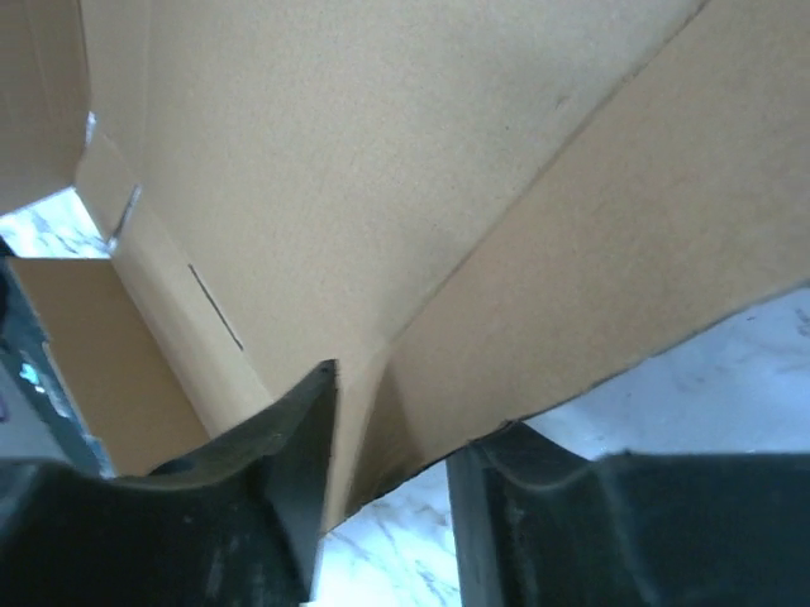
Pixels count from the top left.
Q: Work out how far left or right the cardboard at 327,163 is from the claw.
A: I'd say 2.2 centimeters left.
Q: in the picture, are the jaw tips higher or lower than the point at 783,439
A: The jaw tips are higher in the picture.
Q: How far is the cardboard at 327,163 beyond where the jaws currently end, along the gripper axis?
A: Approximately 6.7 centimeters.
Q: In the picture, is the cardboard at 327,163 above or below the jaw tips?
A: In the picture, the cardboard at 327,163 is above the jaw tips.
